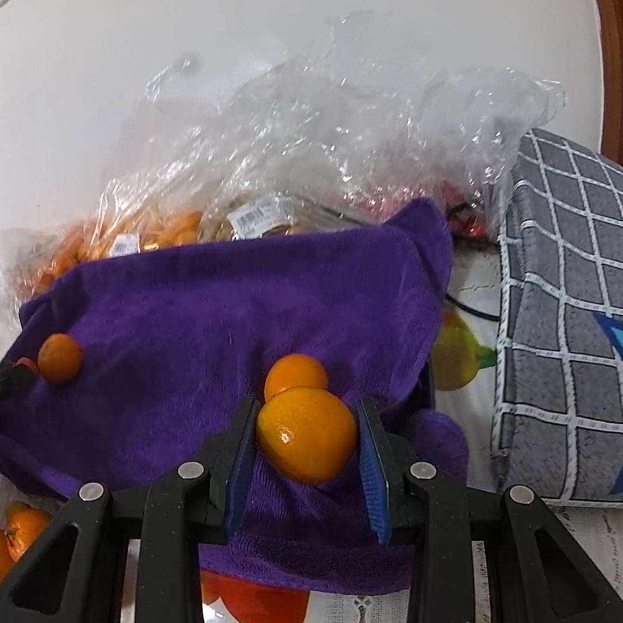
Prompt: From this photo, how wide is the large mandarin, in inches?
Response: For the large mandarin, the width is 1.3 inches.

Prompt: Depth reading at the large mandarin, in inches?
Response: The large mandarin lies at roughly 3.9 inches from the camera.

